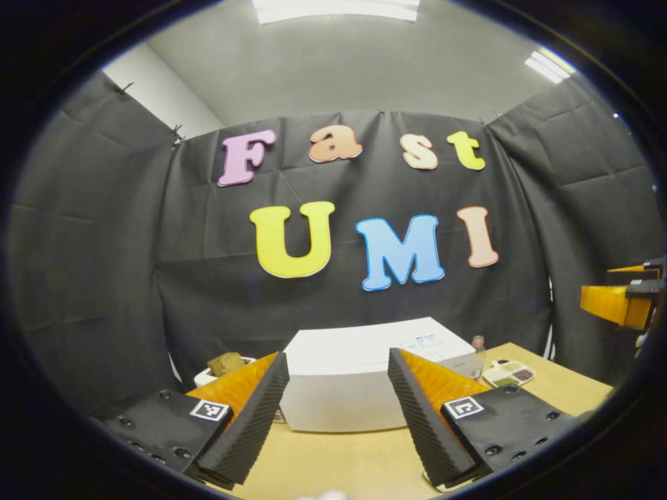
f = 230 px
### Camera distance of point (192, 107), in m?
1.516 metres.

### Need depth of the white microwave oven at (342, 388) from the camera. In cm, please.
36.3 centimetres.

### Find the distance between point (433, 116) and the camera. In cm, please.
102.8 centimetres.

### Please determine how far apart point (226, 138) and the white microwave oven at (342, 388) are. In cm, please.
132.0 centimetres.

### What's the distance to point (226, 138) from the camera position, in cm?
96.7 centimetres.

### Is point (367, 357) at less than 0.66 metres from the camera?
Yes.

